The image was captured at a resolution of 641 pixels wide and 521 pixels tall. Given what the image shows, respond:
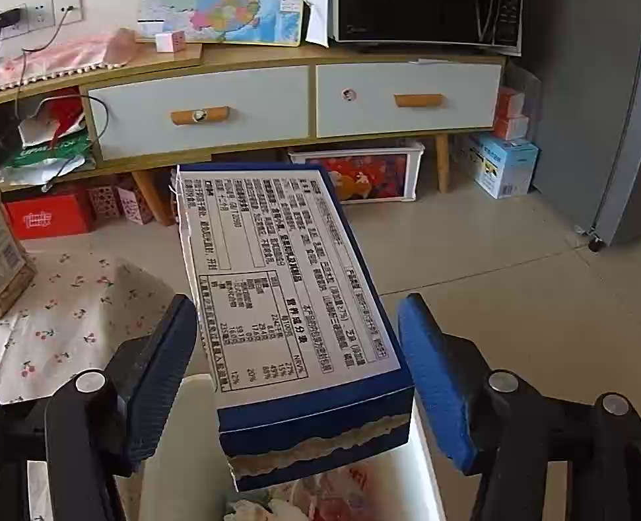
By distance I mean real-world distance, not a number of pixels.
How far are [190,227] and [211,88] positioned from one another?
73.1 cm

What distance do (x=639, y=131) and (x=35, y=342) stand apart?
107.5cm

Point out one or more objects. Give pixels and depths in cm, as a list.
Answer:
- blue carton [300, 300]: 11.8 cm
- white bin [421, 518]: 27.2 cm

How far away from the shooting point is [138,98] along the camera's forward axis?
0.72 meters

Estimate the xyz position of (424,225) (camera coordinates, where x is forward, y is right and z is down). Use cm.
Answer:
(97.7, 25.6, -8.2)

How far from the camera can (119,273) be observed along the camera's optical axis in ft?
1.27

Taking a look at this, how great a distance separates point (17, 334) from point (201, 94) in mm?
613

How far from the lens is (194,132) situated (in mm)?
799

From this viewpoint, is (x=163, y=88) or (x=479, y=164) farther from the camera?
(x=479, y=164)

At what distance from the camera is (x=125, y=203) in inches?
37.48

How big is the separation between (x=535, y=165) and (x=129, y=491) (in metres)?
1.19

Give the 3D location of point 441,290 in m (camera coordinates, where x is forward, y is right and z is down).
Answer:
(0.809, 0.246, 0.066)

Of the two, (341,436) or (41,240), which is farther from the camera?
(41,240)

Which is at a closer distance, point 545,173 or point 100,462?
point 100,462

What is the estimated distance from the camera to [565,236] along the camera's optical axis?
3.064 ft

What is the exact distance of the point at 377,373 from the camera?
11.2 centimetres

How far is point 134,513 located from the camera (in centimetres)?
23.6

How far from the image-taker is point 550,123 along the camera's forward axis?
93.5 centimetres
